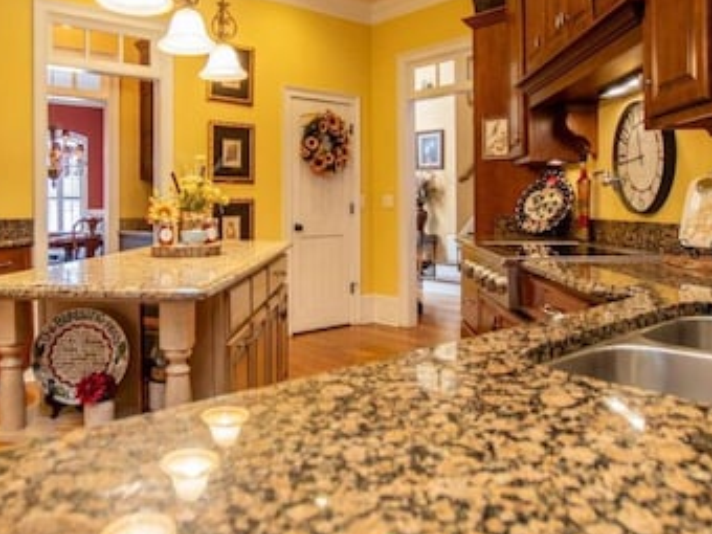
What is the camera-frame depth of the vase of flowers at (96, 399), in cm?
170.7
